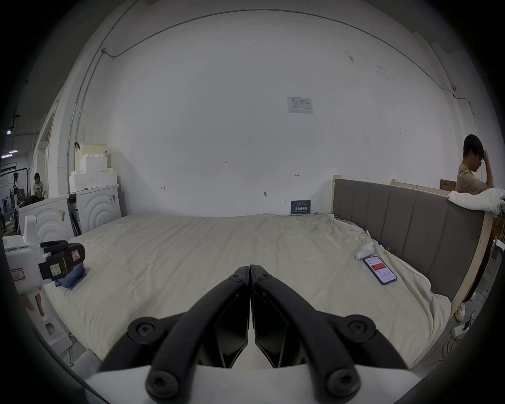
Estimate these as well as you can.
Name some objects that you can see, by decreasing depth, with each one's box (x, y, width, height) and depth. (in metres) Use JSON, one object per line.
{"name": "dark blue sign", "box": [291, 200, 20, 14], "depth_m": 1.258}
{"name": "white paper notice", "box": [287, 97, 26, 17], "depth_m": 1.093}

